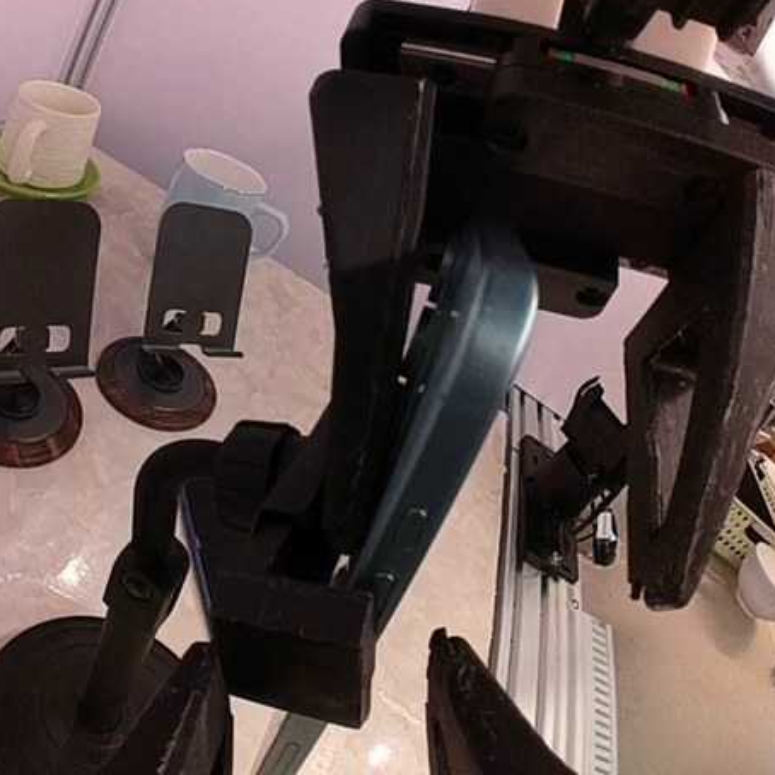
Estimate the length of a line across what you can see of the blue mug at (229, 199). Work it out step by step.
Real size ≈ 11.2 cm
Endpoints: (177, 172), (288, 230)
Apparent size = √((288 − 177)² + (230 − 172)²) = 125 px
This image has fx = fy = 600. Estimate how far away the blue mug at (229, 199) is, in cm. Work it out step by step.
Distance = focal length × real size ÷ apparent size = 600 × 11.2 ÷ 125 = 53.8 cm
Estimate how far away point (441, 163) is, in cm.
11.2
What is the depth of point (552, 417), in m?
0.755
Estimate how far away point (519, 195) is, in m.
0.113
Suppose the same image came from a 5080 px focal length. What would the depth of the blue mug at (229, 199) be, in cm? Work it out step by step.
Distance = focal length × real size ÷ apparent size = 5080 × 11.2 ÷ 125 = 455.2 cm
